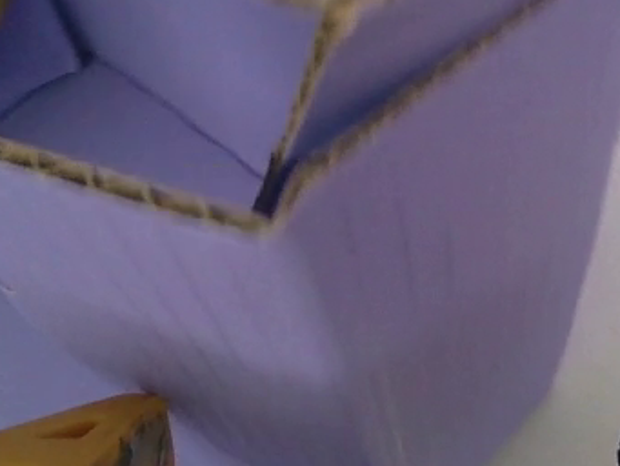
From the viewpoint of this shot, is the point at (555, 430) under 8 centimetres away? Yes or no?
no
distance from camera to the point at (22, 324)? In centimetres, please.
18.3 centimetres
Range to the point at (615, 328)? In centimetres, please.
12.9 centimetres
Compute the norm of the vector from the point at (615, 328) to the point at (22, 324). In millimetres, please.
137 millimetres
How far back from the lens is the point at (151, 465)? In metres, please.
0.095 metres
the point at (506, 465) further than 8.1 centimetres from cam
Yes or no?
yes
